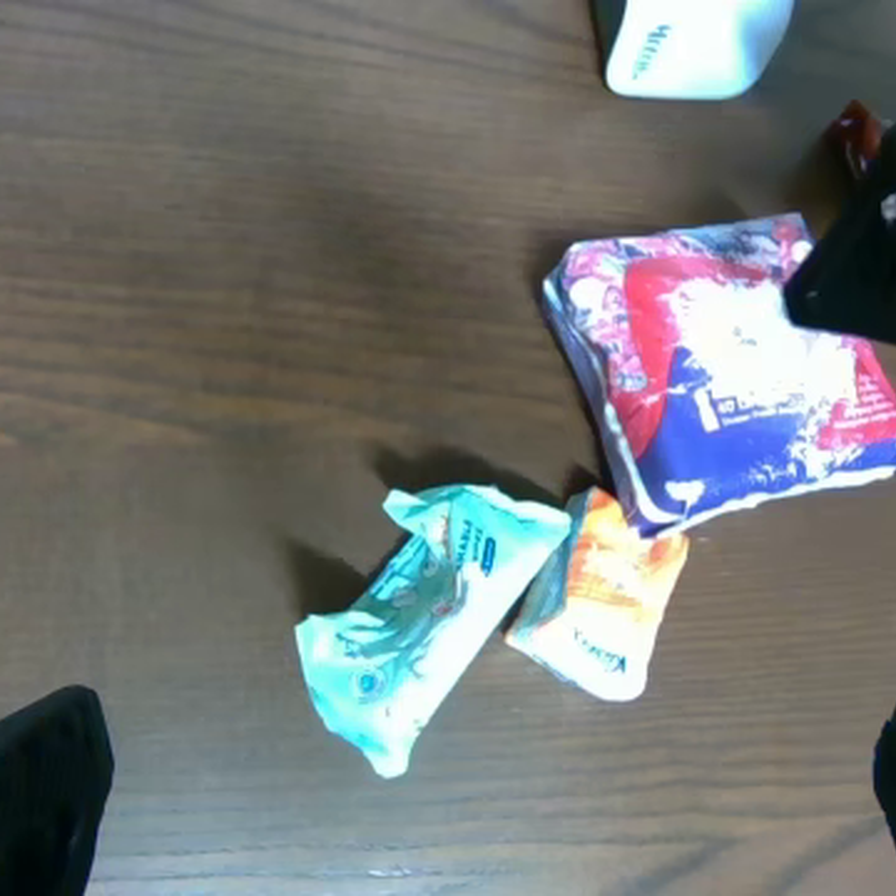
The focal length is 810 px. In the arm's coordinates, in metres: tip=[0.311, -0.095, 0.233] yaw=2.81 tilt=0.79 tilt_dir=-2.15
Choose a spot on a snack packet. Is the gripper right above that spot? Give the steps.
Snack packet: at (387, 650)
Where the gripper would land: (350, 710)
Error right in the picture ≈ 0.012 m
Error up in the picture ≈ 0.021 m
Picture right, in the arm's axes = (cos(yaw), sin(yaw)) = (cos(2.81), sin(2.81)) = (-0.946, 0.326)
Picture up, in the arm's axes = (-sin(yaw), cos(yaw)) = (-0.326, -0.946)
Move = error right × picture right + error up × picture up = 0.012 × (-0.946, 0.326) + 0.021 × (-0.326, -0.946) = (-0.018, -0.016) m
Target = tip + move = (0.311, -0.095) + (-0.018, -0.016) = (0.293, -0.111) m
Length of the move = √((-0.018)² + (-0.016)²) = 0.024 m
Lined up (within 0.02 m)? 0.024 ≥ 0.02, so no
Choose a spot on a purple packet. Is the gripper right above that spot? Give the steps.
Purple packet: at (745, 406)
Where the gripper would land: (350, 710)
Error right in the picture ≈ 0.148 m
Error up in the picture ≈ 0.117 m
Picture right, in the arm's axes = (cos(yaw), sin(yaw)) = (cos(2.81), sin(2.81)) = (-0.946, 0.326)
Picture up, in the arm's axes = (-sin(yaw), cos(yaw)) = (-0.326, -0.946)
Move = error right × picture right + error up × picture up = 0.148 × (-0.946, 0.326) + 0.117 × (-0.326, -0.946) = (-0.178, -0.062) m
Target = tip + move = (0.311, -0.095) + (-0.178, -0.062) = (0.133, -0.157) m
Length of the move = √((-0.178)² + (-0.062)²) = 0.188 m
Lined up (within 0.02 m)? 0.188 ≥ 0.02, so no
